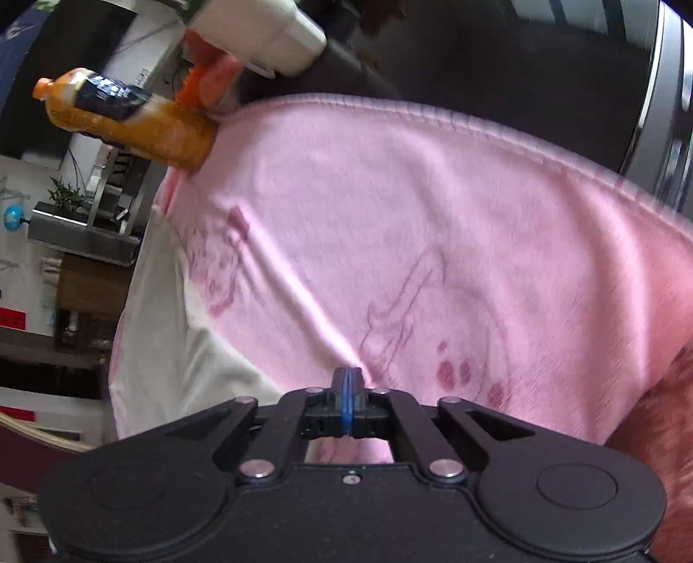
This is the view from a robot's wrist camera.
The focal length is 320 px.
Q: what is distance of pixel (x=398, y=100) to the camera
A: 0.19 meters
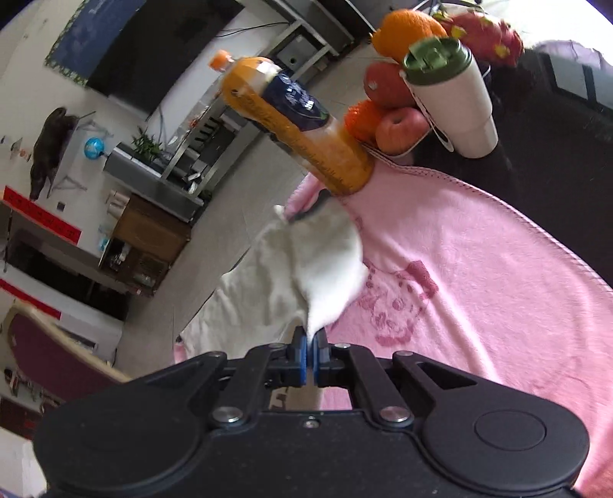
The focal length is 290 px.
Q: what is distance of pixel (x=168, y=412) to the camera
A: 0.05 meters
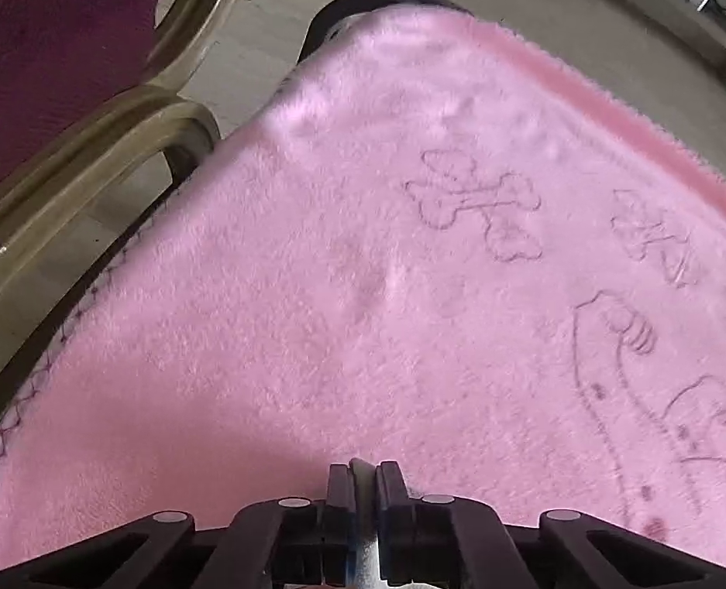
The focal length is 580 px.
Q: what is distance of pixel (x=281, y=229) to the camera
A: 0.21 meters
